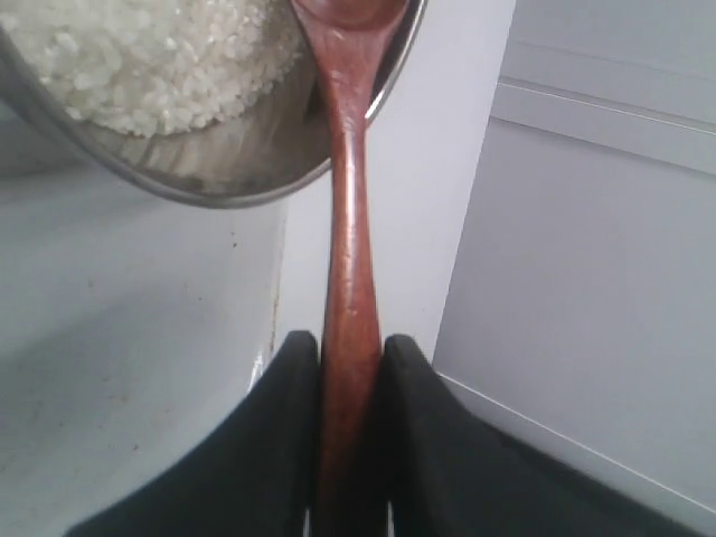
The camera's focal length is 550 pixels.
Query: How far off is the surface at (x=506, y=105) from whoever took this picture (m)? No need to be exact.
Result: It's 0.83 m away.
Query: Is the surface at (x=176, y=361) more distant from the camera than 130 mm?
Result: Yes.
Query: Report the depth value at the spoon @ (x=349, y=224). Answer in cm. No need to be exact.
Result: The depth is 12 cm.
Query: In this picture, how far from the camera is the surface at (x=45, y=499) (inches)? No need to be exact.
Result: The surface at (x=45, y=499) sits about 7 in away.
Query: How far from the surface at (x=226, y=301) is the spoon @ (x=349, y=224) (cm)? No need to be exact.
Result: I get 13 cm.
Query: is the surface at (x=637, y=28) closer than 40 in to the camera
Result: Yes.
